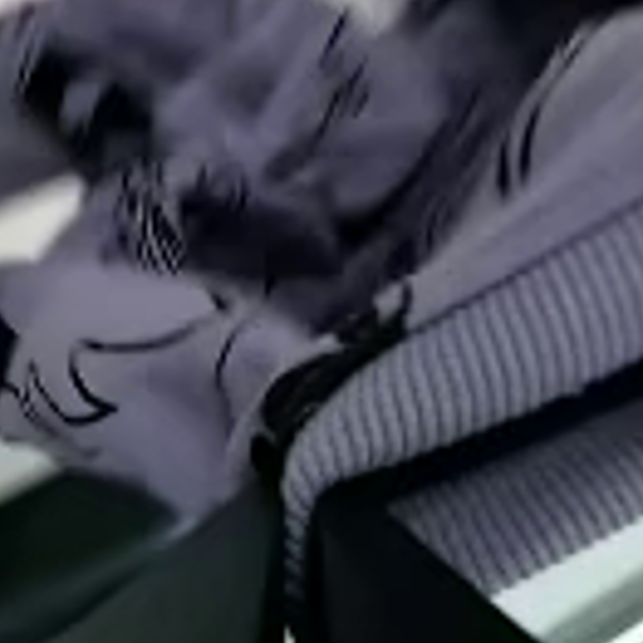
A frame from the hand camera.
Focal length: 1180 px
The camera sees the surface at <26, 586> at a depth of 46.1 centimeters.
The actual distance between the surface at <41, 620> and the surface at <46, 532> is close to 3.5 centimeters.
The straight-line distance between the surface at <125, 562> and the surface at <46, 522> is 3.5 centimeters.
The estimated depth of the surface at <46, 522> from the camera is 46.4 centimeters.
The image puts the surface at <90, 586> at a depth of 46.8 centimeters.
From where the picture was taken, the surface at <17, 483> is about 46.3 centimeters away.
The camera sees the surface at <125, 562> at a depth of 47.0 centimeters.
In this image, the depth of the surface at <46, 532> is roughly 46.4 centimeters.
